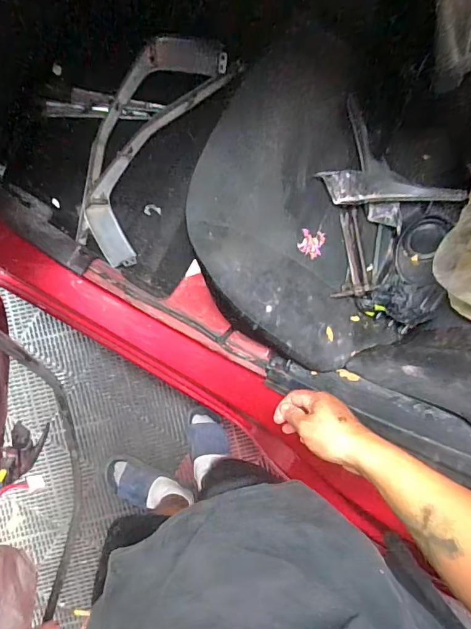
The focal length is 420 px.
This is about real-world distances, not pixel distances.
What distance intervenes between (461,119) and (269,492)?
0.66 metres

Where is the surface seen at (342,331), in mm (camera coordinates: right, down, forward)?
(179, 38, 753)

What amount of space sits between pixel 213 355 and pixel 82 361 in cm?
52.7

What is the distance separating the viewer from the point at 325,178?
2.525 ft

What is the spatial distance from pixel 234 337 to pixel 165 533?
1.520ft

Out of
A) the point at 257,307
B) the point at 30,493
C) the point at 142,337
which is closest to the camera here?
the point at 257,307

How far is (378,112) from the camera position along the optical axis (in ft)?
2.62

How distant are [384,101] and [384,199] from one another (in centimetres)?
16.0

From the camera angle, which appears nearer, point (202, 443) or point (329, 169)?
point (329, 169)

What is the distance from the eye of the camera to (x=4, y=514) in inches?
42.68

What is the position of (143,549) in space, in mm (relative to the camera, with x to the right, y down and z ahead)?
(-118, 302, 480)

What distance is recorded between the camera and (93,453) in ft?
3.83

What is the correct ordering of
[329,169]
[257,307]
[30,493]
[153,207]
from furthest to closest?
[30,493], [153,207], [329,169], [257,307]

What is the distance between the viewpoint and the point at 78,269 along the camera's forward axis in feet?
2.89

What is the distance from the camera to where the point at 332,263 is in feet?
2.55

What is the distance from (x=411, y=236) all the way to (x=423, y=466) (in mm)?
471

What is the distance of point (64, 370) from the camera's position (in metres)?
1.19

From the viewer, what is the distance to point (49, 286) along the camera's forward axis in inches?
35.37

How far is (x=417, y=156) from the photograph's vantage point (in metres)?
0.78

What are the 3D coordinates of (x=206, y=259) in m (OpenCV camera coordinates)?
(-0.052, -0.081, 0.695)

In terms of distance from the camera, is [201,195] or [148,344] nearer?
[201,195]

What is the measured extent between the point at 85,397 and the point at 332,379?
2.578 feet

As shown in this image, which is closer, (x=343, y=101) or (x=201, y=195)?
(x=201, y=195)
